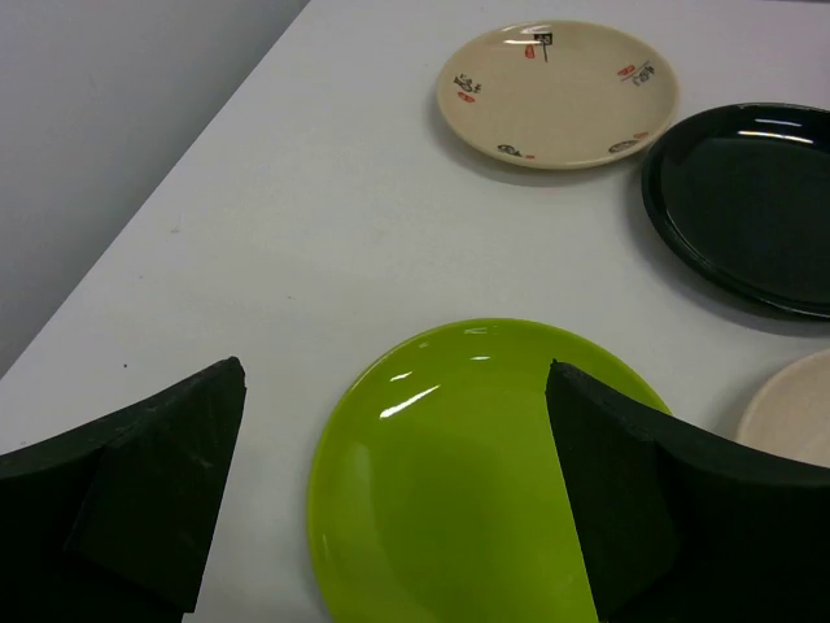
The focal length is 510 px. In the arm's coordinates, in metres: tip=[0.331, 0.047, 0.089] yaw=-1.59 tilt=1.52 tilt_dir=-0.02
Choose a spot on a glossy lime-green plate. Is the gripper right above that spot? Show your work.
Glossy lime-green plate: pixel (442, 522)
Going straight down, the gripper lands at: (415, 468)
Offset right in the picture ≈ 0.010 m
Offset up in the picture ≈ -0.022 m
Picture right, in the arm's axes = (cos(yaw), sin(yaw)) = (cos(-1.59), sin(-1.59)) = (-0.019, -1.000)
Picture up, in the arm's axes = (-sin(yaw), cos(yaw)) = (1.000, -0.019)
Move = offset right × picture right + offset up × picture up = 0.010 × (-0.019, -1.000) + (-0.022) × (1.000, -0.019) = (-0.022, -0.010) m
Target = tip + move = (0.331, 0.047) + (-0.022, -0.010) = (0.309, 0.037) m
Length of the move = √((-0.022)² + (-0.010)²) = 0.024 m
Lined up (within 0.02 m)? 0.024 ≥ 0.02, so no
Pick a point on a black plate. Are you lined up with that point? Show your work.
Black plate: pixel (735, 181)
Going straight down, the gripper lands at: (415, 468)
Offset right in the picture ≈ 0.181 m
Offset up in the picture ≈ 0.153 m
Picture right, in the arm's axes = (cos(yaw), sin(yaw)) = (cos(-1.59), sin(-1.59)) = (-0.019, -1.000)
Picture up, in the arm's axes = (-sin(yaw), cos(yaw)) = (1.000, -0.019)
Move = offset right × picture right + offset up × picture up = 0.181 × (-0.019, -1.000) + 0.153 × (1.000, -0.019) = (0.150, -0.184) m
Target = tip + move = (0.331, 0.047) + (0.150, -0.184) = (0.481, -0.137) m
Length of the move = √(0.150² + (-0.184)²) = 0.237 m
Lined up (within 0.02 m)? 0.237 ≥ 0.02, so no
